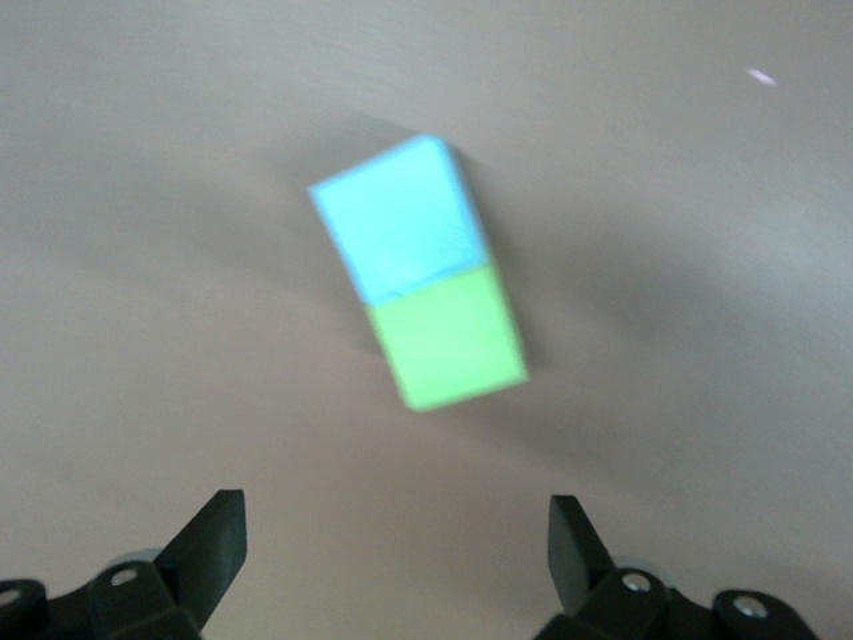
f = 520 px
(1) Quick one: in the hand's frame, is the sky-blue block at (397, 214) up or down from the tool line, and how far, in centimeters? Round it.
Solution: 11 cm up.
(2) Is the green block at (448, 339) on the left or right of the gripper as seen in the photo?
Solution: Right.
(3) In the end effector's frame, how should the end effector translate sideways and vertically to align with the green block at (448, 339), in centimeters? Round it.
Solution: 2 cm right, then 5 cm up.
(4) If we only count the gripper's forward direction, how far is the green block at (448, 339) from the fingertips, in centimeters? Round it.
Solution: ~9 cm.
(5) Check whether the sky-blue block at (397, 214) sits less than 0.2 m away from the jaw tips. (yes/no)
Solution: Yes.
